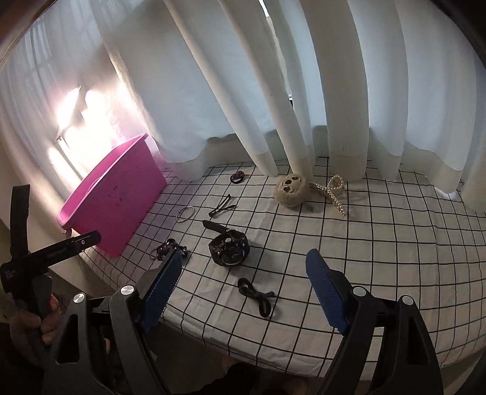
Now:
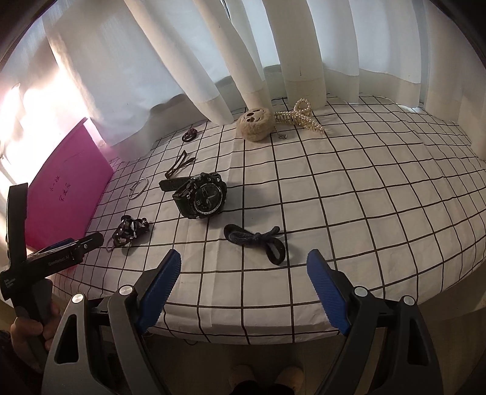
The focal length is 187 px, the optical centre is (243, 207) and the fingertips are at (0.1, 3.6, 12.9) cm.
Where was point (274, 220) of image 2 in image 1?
[274, 285]
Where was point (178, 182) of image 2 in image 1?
[217, 227]
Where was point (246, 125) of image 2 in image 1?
[282, 194]
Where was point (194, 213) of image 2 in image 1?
[221, 263]
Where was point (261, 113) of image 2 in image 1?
[298, 184]
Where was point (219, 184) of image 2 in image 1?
[244, 248]
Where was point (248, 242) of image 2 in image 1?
[250, 296]
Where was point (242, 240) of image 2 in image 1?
[246, 294]
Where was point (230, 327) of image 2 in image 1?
[220, 342]
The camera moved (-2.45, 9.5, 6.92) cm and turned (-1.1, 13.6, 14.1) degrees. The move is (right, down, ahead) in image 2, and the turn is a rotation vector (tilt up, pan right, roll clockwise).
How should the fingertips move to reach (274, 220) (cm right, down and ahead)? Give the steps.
Same point in image 1: (274, 285)
Lens distortion: too large to triangulate
Estimated depth ≈ 21.2 cm
Right of the camera = (x − centre x) × depth ÷ focal length = (274 − 243) × 21.2 ÷ 187 = 3.5 cm
Down from the camera = (y − centre y) × depth ÷ focal length = (220 − 207) × 21.2 ÷ 187 = 1.5 cm
Offset = (right, down, depth) − fingertips = (3.5, 1.5, 21.2) − (0.1, 3.6, 12.9) = (3.4, -2.1, 8.3) cm
Between the fingers? no
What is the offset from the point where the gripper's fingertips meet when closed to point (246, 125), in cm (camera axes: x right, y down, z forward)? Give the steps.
Same point in image 1: (282, 194)
Lens distortion: too large to triangulate
Estimated depth ≈ 28.1 cm
Right of the camera ≈ 0.5 cm
Down from the camera ≈ -13.1 cm
Offset = (right, down, depth) − fingertips = (0.5, -13.1, 28.1) − (0.1, 3.6, 12.9) = (0.4, -16.7, 15.2) cm
Between the fingers? no
